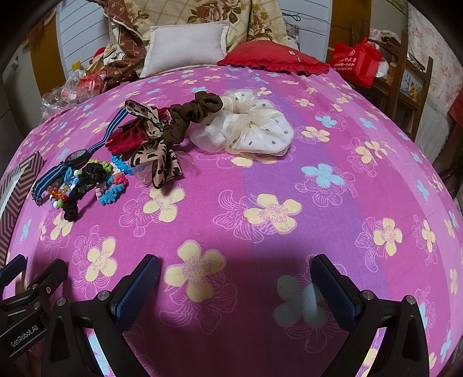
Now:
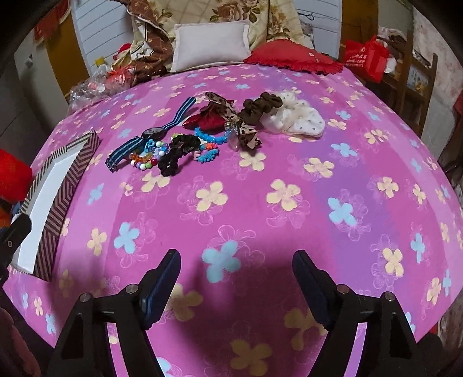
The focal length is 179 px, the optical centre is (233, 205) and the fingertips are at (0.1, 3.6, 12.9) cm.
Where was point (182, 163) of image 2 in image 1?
[84, 205]
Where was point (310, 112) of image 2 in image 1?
[272, 117]
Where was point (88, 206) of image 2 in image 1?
[19, 244]
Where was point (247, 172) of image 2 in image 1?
[149, 223]
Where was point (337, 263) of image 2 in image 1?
out of view
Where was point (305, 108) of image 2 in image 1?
[266, 111]
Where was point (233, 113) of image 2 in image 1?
[157, 127]
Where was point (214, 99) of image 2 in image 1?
[136, 109]
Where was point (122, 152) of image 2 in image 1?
[42, 184]
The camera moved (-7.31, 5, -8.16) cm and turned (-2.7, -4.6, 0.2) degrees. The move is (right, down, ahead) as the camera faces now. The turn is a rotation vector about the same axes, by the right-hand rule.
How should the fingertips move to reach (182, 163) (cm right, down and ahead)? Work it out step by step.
In image 1: (84, 205)
Lens distortion: too large to triangulate
Depth by eye ≈ 23.7 cm
Right of the camera ≈ -7.1 cm
Down from the camera ≈ -5.8 cm
From the fingertips = (right, down, depth) - fingertips = (-7.1, -5.8, 23.7) - (0.1, 3.6, 12.9) = (-7.2, -9.4, 10.8) cm
Between the fingers? no
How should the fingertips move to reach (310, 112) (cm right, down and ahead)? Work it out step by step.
In image 1: (272, 117)
Lens distortion: too large to triangulate
Depth by eye ≈ 24.7 cm
Right of the camera ≈ 12.8 cm
Down from the camera ≈ -15.3 cm
From the fingertips = (right, down, depth) - fingertips = (12.8, -15.3, 24.7) - (0.1, 3.6, 12.9) = (12.7, -18.9, 11.8) cm
Between the fingers? no
